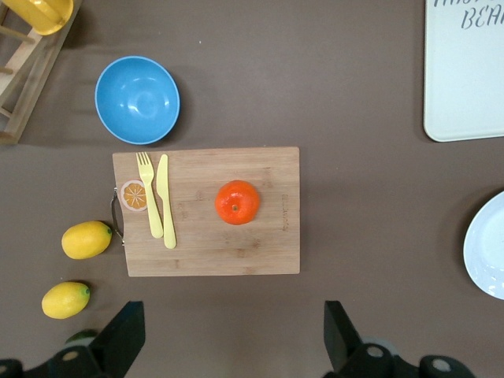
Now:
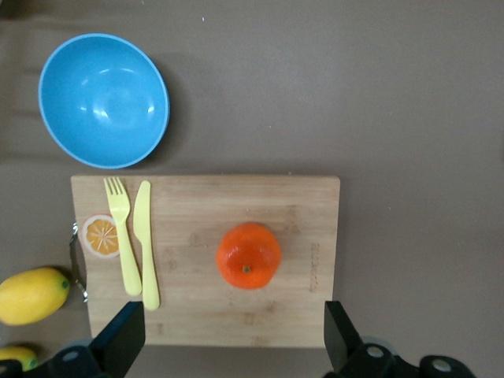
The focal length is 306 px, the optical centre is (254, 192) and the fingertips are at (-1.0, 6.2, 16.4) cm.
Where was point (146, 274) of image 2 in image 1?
[166, 222]
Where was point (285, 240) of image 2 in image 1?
[263, 193]
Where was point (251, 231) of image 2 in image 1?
[238, 184]
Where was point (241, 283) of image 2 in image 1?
[232, 219]
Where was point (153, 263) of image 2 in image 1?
[171, 214]
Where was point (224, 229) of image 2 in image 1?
[220, 186]
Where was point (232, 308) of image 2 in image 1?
[228, 245]
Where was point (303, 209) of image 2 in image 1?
[275, 170]
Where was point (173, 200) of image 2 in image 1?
[184, 167]
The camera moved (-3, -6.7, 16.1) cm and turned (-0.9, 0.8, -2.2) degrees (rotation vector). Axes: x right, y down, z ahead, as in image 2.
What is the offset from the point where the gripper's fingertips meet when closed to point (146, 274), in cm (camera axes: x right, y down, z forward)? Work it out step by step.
Match in image 1: (166, 222)
Lens distortion: small
Corrected for the turn = (166, 222) rotated by (0.9, -0.8, 2.2) degrees = (160, 214)
Shift in y = 214 − 274 = -60 px
Pixels from centre = 214 − 192 = 22 px
Depth = (focal length × move down − pixels from centre × move ahead) / shift = (306 × (-6.7) − 22 × 16.1) / (-60) = (-2050.2 − 354.2) / (-60) = -2404.4 / (-60) = 40.1 cm
Right of the camera = (x − centre x) × depth / focal length = (146 − 254) × 40.1 / 306 = -14.2 cm
Down from the camera = (y − centre y) × depth / focal length = (274 − 192) × 40.1 / 306 = 10.7 cm
Offset = (right, down, depth) − fingertips = (-14.2, 10.7, 40.1) − (-1.0, 6.2, 16.4) = (-13.2, 4.5, 23.7) cm
Between the fingers? no
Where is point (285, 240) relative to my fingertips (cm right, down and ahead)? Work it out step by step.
Match in image 1: (263, 193)
Lens distortion: small
Corrected for the turn = (263, 193) rotated by (0.9, -0.8, 2.2) degrees = (259, 188)
Shift in y = 188 − 240 = -52 px
Pixels from centre = 188 − 192 = -4 px
Depth = (focal length × move down − pixels from centre × move ahead) / shift = (306 × (-6.7) − (-4) × 16.1) / (-52) = (-2050.2 − (-64.4)) / (-52) = -1985.8 / (-52) = 38.2 cm
Right of the camera = (x − centre x) × depth / focal length = (285 − 254) × 38.2 / 306 = 3.9 cm
Down from the camera = (y − centre y) × depth / focal length = (240 − 192) × 38.2 / 306 = 6.0 cm
Offset = (right, down, depth) − fingertips = (3.9, 6.0, 38.2) − (-1.0, 6.2, 16.4) = (4.9, -0.2, 21.8) cm
Between the fingers? no
